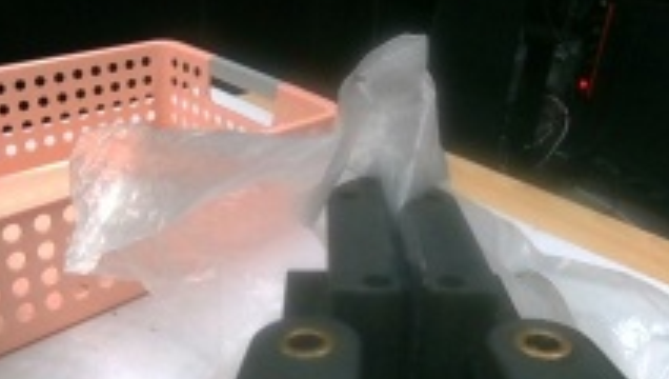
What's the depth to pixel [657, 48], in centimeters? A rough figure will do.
Estimated at 173 centimeters.

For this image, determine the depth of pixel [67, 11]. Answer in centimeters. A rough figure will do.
The camera is 116 centimeters from pixel [67, 11].

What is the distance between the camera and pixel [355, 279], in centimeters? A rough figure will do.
Maybe 8 centimeters.

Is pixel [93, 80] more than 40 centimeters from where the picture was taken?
yes

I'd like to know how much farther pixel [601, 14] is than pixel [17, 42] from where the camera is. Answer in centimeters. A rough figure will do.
Just about 73 centimeters.

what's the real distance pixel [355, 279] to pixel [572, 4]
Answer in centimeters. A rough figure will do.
Straight line: 197 centimeters.

